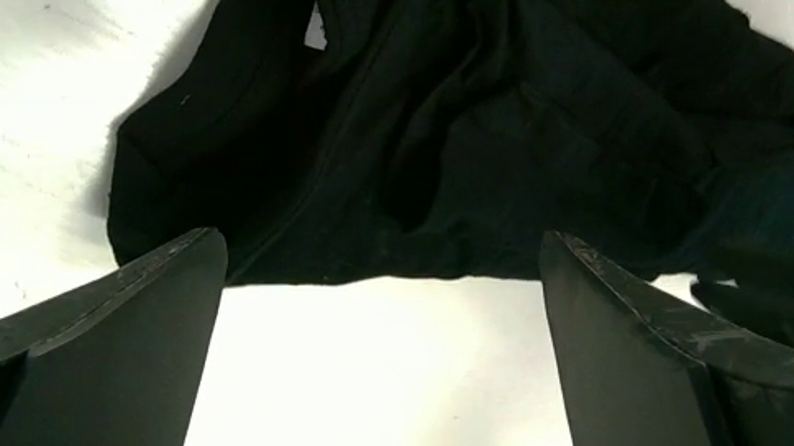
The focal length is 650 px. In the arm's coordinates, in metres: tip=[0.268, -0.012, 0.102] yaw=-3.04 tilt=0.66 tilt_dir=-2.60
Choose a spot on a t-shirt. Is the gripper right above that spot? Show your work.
T-shirt: pixel (514, 87)
Where the gripper would land: (252, 115)
Error right in the picture: about 0.090 m
Error up in the picture: about -0.009 m, ignoring height (the point only appears above the landing spot because of the viewpoint)
Picture right, in the arm's axes = (cos(yaw), sin(yaw)) = (cos(-3.04), sin(-3.04)) = (-0.995, -0.101)
Picture up, in the arm's axes = (-sin(yaw), cos(yaw)) = (0.101, -0.995)
Move = error right * picture right + error up * picture up = 0.090 * (-0.995, -0.101) + (-0.009) * (0.101, -0.995) = (-0.090, 0.000) m
New position = tip + move = (0.268, -0.012) + (-0.090, 0.000) = (0.178, -0.012) m
Length of the move = sqrt((-0.090)^2 + 0.000^2) = 0.090 m
Lined up (within 0.02 m)? 0.090 >= 0.02, so no
